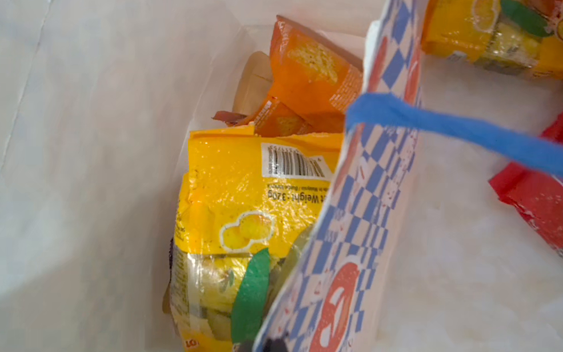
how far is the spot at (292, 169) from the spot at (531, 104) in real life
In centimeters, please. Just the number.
31.3

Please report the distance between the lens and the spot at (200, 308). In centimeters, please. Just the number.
24.7

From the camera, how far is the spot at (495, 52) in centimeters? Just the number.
38.4

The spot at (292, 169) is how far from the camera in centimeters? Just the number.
23.3

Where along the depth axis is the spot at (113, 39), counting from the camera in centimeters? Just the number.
22.4

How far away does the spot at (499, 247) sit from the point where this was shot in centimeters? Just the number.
39.0

